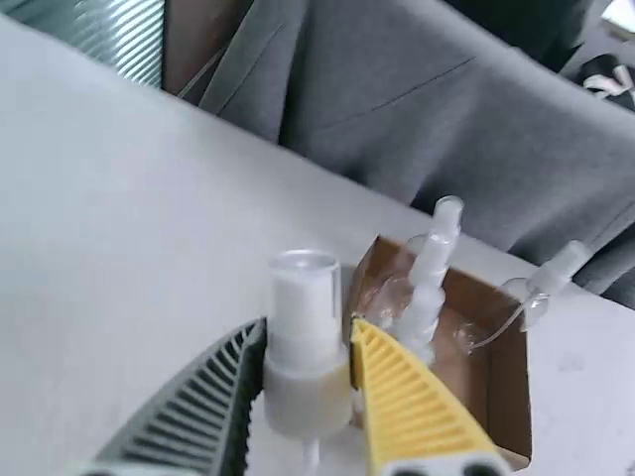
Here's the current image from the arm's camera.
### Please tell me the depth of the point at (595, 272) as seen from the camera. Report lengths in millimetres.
~561 millimetres.

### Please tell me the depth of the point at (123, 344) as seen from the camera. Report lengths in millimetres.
~347 millimetres.

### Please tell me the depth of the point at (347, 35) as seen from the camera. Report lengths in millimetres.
~468 millimetres.

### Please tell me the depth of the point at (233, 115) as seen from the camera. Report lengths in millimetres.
~583 millimetres.

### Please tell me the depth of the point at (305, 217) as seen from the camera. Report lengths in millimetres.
~465 millimetres.

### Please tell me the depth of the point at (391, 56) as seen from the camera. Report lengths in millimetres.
~472 millimetres.

